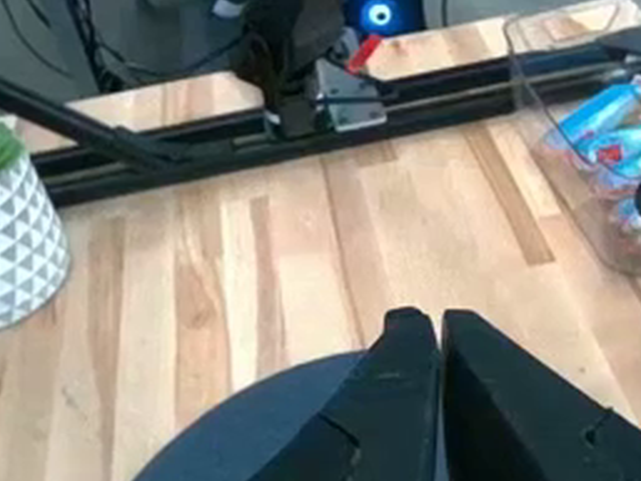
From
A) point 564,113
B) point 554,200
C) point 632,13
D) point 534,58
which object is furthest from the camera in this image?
point 632,13

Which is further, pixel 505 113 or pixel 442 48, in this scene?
pixel 442 48

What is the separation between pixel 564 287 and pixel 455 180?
0.520 ft

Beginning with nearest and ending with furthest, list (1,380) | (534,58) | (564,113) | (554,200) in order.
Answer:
(1,380) → (554,200) → (564,113) → (534,58)

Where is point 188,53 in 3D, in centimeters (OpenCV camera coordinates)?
(-37.9, -54.3, 236.6)

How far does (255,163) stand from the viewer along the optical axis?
0.785 m

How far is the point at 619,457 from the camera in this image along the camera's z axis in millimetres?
66

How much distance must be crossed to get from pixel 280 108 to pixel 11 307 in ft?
0.945

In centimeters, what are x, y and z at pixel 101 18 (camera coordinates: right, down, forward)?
(-67.1, -68.4, 252.1)

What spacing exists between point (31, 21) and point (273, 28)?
142.0 cm

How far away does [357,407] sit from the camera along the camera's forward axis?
7.6 centimetres

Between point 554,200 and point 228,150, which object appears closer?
point 554,200

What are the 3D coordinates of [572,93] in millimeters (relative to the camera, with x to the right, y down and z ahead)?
(247, -145, 778)

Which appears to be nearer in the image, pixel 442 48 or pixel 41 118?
pixel 41 118

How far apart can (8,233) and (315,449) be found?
621mm

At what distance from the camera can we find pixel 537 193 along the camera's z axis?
697mm

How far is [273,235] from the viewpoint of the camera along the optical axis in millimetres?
716

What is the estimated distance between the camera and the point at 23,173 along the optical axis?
2.134 ft

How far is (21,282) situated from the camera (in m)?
0.668

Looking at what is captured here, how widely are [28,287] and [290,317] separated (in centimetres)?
21.6

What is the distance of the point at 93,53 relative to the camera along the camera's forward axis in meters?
1.813

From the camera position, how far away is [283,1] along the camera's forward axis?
2.182 feet

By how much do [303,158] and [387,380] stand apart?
71.1 centimetres
